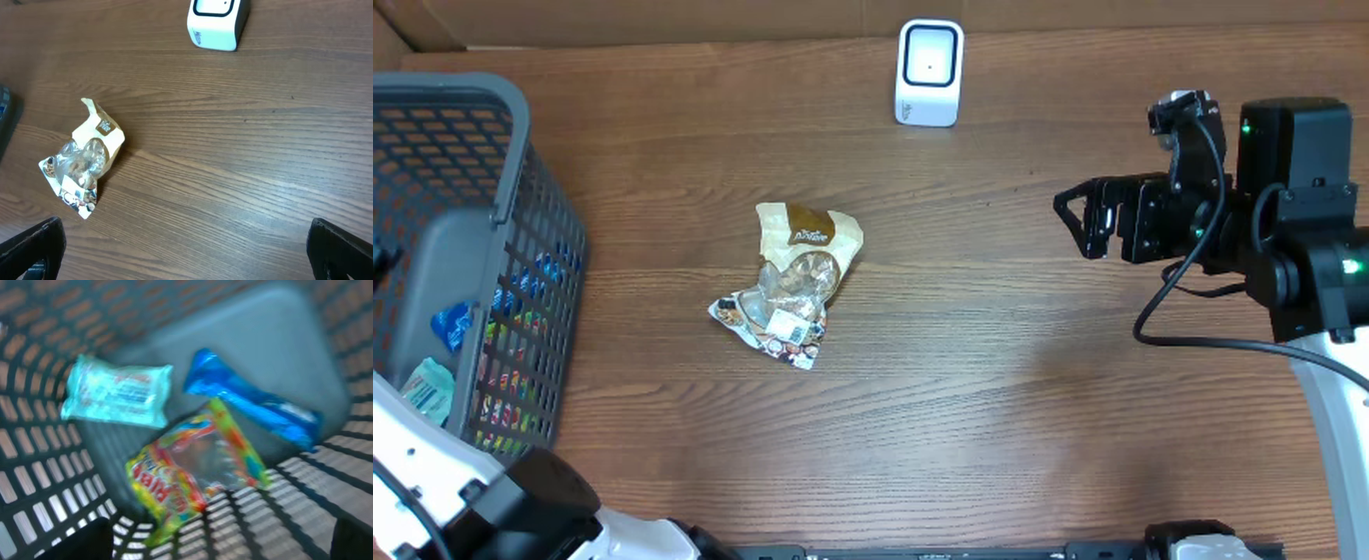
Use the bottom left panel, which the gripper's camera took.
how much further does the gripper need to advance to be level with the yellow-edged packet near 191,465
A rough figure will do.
Around 23 cm
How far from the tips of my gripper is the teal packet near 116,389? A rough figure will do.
Around 29 cm
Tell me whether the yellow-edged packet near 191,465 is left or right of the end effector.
Left
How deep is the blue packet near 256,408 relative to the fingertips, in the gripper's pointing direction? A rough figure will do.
Around 27 cm
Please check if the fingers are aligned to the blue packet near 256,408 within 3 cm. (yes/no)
No
